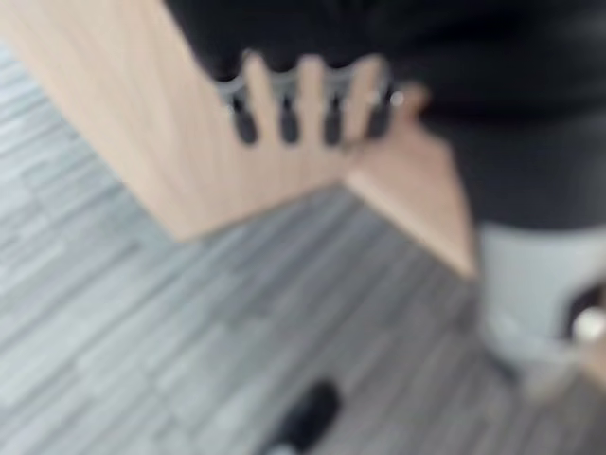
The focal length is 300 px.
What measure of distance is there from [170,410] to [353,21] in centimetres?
52.0

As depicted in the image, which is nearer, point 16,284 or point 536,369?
point 536,369

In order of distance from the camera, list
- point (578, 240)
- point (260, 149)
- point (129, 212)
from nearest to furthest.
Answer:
point (578, 240)
point (260, 149)
point (129, 212)

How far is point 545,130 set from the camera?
60 mm

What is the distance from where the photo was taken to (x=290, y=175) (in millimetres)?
533

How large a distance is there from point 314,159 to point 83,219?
45.5cm

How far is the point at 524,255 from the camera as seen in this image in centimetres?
8.6

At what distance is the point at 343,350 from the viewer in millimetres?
487

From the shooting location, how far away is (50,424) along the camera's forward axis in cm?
42.8

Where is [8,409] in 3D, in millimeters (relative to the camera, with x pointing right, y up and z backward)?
(-453, -248, -435)

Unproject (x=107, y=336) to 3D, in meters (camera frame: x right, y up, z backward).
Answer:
(-0.327, -0.150, -0.477)

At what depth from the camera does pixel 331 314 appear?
1.660 feet

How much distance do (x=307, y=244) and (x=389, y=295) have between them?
17.6 cm

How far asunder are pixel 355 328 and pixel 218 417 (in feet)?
0.815

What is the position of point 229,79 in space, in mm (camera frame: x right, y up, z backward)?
(-27, 56, -100)

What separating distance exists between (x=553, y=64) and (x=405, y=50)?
0.091ft

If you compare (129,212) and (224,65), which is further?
(129,212)

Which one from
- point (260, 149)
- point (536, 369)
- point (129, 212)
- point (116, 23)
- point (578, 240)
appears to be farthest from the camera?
point (129, 212)

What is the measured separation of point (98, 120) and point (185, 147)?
92 millimetres

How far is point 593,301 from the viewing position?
91 millimetres

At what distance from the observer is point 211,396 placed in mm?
444

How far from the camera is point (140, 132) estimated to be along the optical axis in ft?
1.052

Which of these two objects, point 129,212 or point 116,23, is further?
point 129,212
